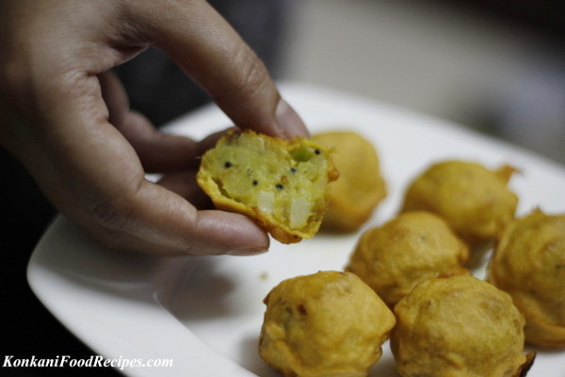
**Question:** The bitten dumpling at 270,182 is how far from the camera?
**Answer:** Approx. 280 millimeters

**Question:** How far does pixel 30,2 lie from the point of view of this shot?
**Answer:** Approx. 261 millimeters

**Question:** How far is pixel 215,53 from where the picture was taken?
**Answer:** Approx. 276 millimeters

